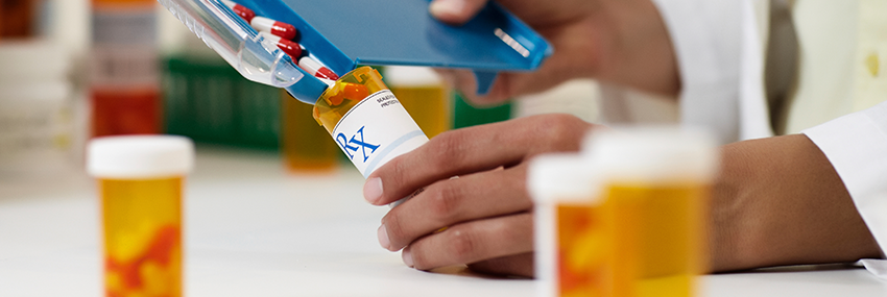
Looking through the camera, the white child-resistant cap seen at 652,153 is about 0.39 m away.
